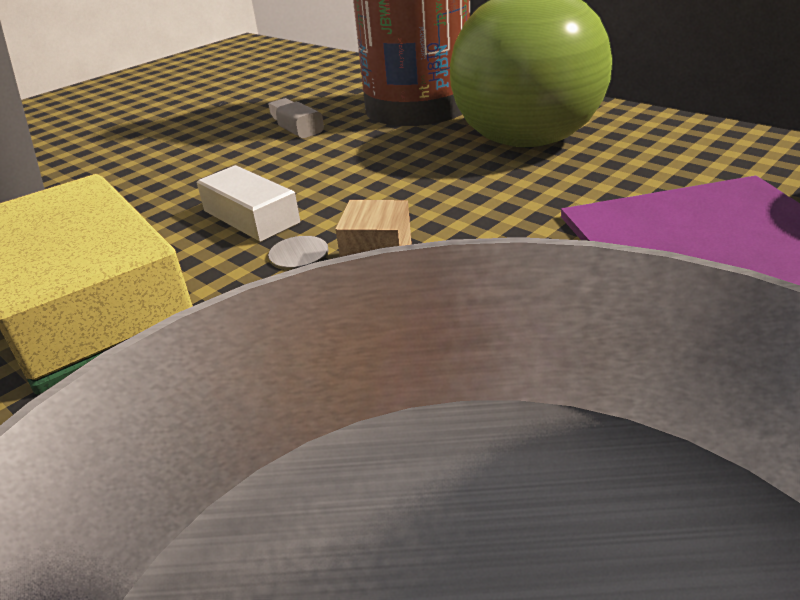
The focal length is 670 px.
Prompt: Which is further off, the surface at (507, 226) or the sponge at (80, 277)?
Options: the surface at (507, 226) | the sponge at (80, 277)
Response: the surface at (507, 226)

Prompt: does the block at (249, 202) exceed 40 centimeters in distance from the camera
Options: Yes | No
Response: No

Prompt: How much is the distance from the block at (249, 202) to the coin at (298, 252)?
Options: 6 centimeters | 3 centimeters | 2 centimeters
Response: 3 centimeters

